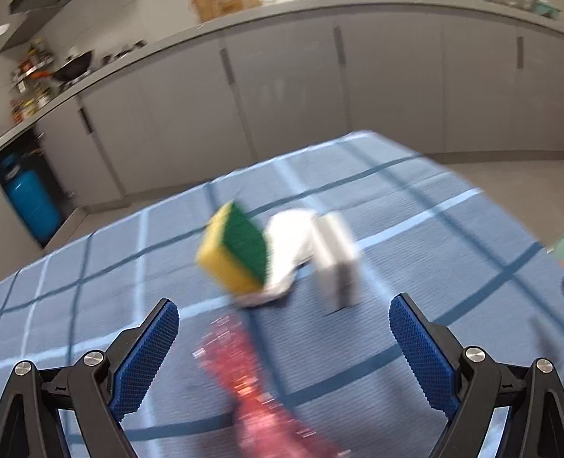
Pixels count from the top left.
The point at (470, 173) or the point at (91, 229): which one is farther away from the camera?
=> The point at (91, 229).
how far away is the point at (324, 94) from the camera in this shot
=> 1001 mm.
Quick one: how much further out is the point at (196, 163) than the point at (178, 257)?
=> 975 mm.
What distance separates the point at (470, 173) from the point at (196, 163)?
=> 1280 mm.
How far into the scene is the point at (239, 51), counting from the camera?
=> 909 mm.
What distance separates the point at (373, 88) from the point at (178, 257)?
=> 997 mm.
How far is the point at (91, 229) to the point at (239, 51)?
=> 1329 mm.
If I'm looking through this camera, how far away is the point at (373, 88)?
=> 957 mm.
